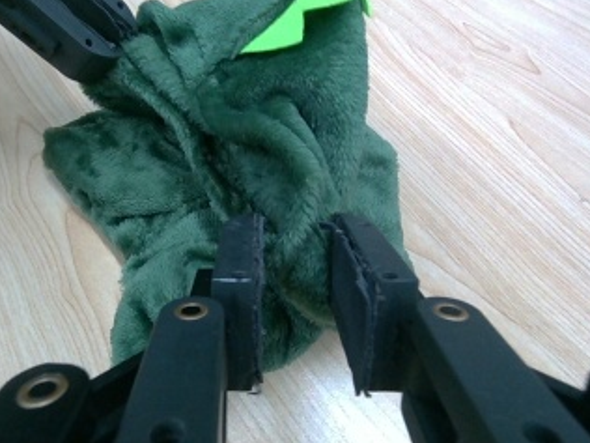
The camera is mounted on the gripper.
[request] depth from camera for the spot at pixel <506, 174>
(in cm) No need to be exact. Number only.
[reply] 22
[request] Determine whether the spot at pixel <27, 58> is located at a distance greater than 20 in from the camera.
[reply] No
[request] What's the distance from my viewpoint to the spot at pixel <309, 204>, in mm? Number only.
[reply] 105
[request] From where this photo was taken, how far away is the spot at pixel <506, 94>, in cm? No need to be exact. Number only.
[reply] 25
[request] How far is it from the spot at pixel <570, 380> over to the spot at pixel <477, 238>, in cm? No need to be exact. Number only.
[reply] 7
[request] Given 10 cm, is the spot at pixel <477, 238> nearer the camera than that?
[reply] No
